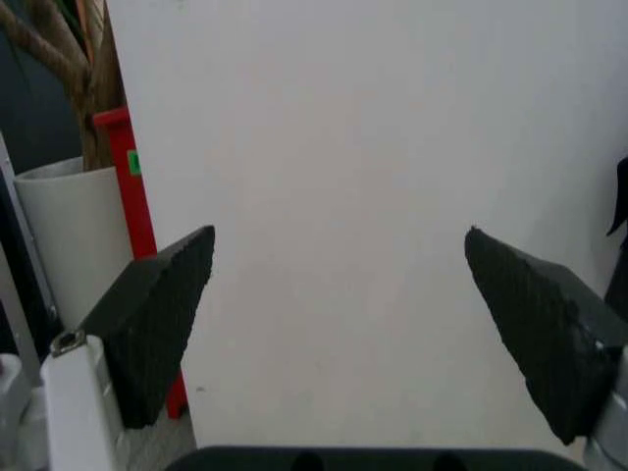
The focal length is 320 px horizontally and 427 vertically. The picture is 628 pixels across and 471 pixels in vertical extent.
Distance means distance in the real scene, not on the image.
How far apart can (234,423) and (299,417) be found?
0.133m

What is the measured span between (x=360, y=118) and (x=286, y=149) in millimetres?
113

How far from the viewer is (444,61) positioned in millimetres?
414

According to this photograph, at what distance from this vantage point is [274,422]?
59.7cm

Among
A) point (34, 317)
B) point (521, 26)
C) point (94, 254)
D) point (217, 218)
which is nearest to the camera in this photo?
point (521, 26)

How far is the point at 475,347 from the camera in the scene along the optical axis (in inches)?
19.93

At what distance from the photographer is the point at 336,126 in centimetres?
45.2

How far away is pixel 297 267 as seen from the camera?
51.3 centimetres

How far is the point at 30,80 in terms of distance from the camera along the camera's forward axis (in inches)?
39.39

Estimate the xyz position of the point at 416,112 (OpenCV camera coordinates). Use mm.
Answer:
(142, -131, 434)

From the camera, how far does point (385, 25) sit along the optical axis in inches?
16.27

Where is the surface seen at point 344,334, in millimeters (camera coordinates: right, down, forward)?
(53, 119, 532)

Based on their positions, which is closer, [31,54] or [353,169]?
[353,169]

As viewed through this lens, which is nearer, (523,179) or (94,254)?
(523,179)

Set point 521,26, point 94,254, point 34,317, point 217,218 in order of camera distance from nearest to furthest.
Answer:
point 521,26 < point 217,218 < point 94,254 < point 34,317

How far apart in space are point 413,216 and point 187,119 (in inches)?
14.07

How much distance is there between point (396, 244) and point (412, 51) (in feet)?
0.669

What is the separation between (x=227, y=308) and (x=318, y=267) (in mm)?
173

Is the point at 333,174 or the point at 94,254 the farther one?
the point at 94,254

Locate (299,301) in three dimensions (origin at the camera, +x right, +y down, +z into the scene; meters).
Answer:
(-0.022, 0.078, 0.528)

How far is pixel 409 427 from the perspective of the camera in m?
0.559

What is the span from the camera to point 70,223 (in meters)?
0.741

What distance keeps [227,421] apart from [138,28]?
0.526 m
